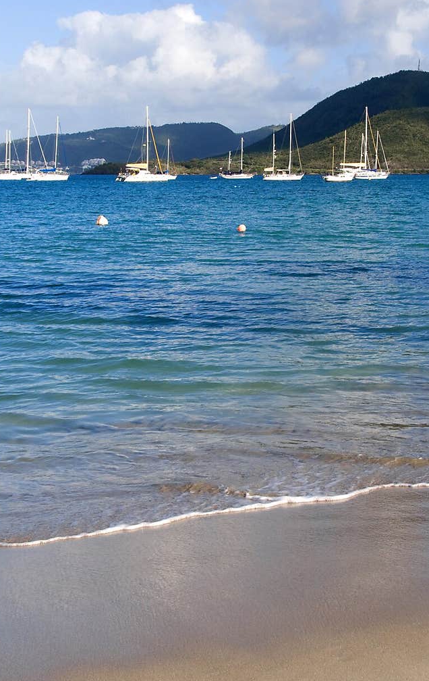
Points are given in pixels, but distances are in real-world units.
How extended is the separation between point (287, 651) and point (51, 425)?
5.16 metres

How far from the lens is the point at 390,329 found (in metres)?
14.2

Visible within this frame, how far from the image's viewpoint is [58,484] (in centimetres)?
700

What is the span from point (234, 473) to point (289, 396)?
2.76m

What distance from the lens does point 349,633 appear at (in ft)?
14.4

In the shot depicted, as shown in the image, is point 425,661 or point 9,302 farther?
point 9,302

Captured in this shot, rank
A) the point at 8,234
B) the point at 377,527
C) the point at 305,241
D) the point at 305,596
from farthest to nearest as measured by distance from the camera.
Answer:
the point at 8,234
the point at 305,241
the point at 377,527
the point at 305,596

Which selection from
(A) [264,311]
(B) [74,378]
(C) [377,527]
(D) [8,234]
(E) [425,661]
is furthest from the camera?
(D) [8,234]

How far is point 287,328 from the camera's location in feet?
47.3

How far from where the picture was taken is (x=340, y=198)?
3003 inches

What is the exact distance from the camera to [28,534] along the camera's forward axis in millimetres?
5953

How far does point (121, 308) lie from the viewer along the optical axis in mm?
17411

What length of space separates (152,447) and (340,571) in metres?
3.18

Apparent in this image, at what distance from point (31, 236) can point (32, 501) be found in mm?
33635

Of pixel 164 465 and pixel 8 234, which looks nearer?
pixel 164 465

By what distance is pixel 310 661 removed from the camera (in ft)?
13.5

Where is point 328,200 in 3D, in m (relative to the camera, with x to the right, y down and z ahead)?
(10.43, -12.71, 72.72)

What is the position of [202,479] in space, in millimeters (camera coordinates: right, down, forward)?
(-107, 1202, 6973)

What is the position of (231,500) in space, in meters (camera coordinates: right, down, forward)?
(0.14, 1.29, 6.47)

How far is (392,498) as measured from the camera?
6.43 metres

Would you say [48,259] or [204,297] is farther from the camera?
[48,259]

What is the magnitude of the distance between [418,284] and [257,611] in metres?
16.6

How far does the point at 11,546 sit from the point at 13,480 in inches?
56.0
